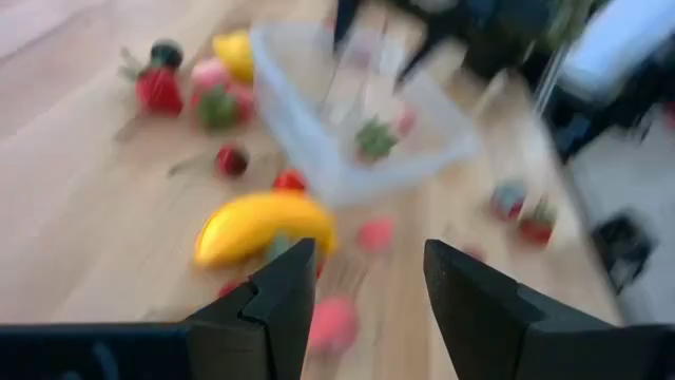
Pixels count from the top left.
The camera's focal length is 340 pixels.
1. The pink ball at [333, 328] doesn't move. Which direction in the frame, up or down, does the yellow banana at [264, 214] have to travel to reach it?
down
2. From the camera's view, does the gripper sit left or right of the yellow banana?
right
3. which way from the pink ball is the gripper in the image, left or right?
right
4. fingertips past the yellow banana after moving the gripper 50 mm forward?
nope
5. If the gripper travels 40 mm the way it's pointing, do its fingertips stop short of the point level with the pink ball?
yep
